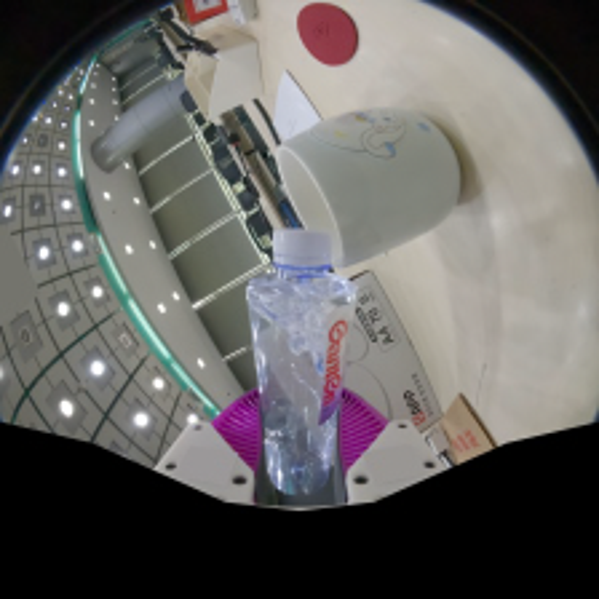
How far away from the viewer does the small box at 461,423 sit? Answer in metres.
Roughly 0.254 m.

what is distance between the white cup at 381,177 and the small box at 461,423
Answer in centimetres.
Roughly 36.6 cm.

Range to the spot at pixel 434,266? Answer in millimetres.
Roughly 200 mm.

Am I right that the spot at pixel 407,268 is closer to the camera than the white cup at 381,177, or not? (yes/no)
No.

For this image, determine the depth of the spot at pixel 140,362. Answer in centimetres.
Roughly 244.6 cm.

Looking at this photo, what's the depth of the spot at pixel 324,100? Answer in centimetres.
Roughly 18.4 cm.

